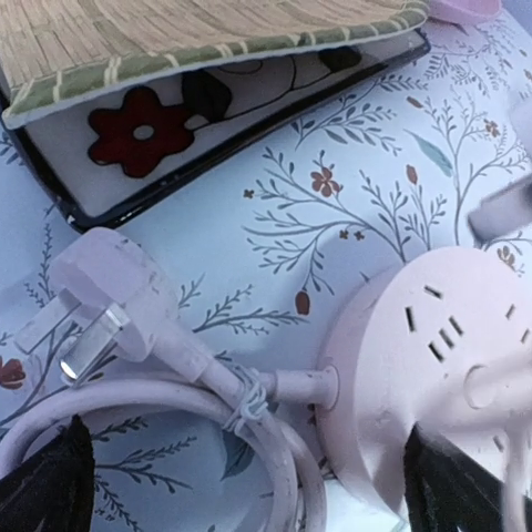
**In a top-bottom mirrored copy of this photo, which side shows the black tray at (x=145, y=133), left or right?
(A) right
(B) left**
B

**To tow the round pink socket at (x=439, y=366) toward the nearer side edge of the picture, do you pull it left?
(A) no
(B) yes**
A

